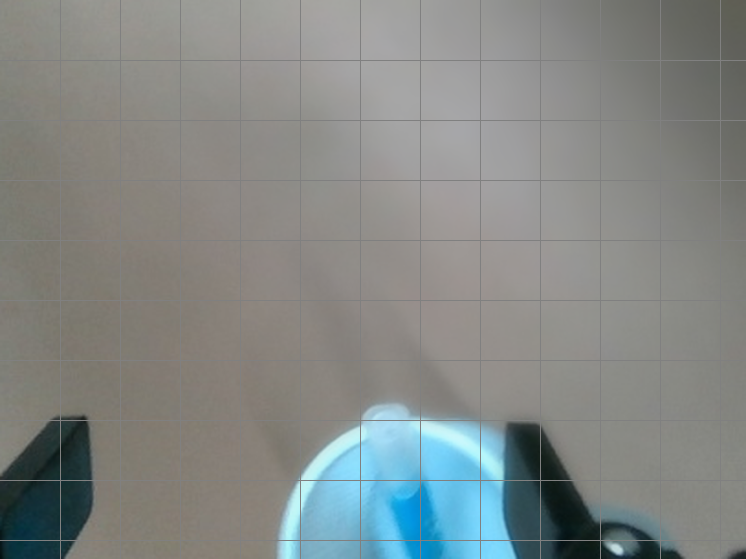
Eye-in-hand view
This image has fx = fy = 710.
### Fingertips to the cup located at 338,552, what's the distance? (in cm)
14.1 cm.

